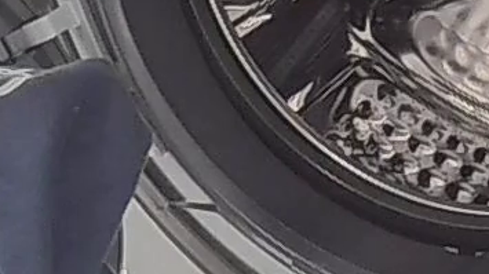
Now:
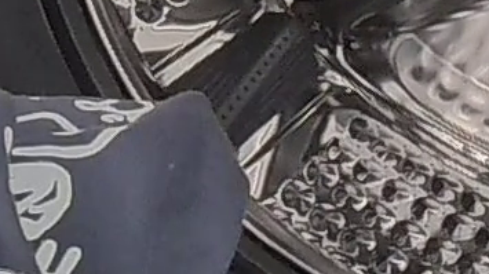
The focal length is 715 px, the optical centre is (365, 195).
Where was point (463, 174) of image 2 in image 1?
[473, 134]
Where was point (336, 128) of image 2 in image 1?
[365, 94]
